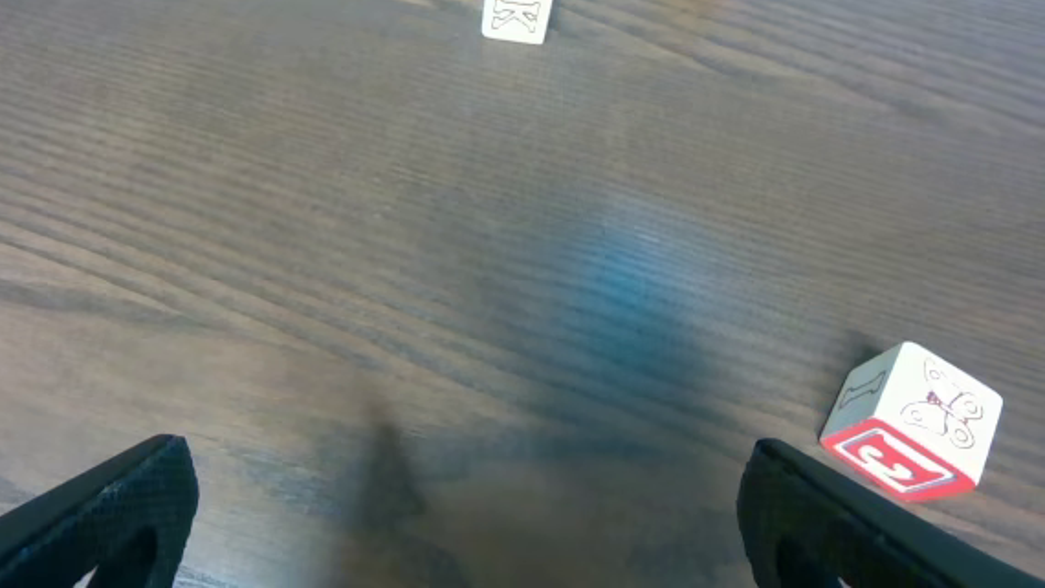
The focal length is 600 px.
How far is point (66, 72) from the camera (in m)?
0.250
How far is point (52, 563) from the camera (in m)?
0.065
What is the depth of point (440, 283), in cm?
21.1
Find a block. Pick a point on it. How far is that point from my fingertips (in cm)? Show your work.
Where the fingertips would meet: at (457, 469), depth ≈ 9.5 cm
Block: at (908, 431), depth ≈ 16.2 cm
Ahead = object depth - fingertip depth = 16.2 - 9.5 = 6.7 cm
Right of the fingertips ≈ 12.3 cm
Down from the fingertips ≈ 1.4 cm
Distance = √(ahead² + right² + down²) = √(6.7² + 12.3² + 1.4²) = 14.1 cm
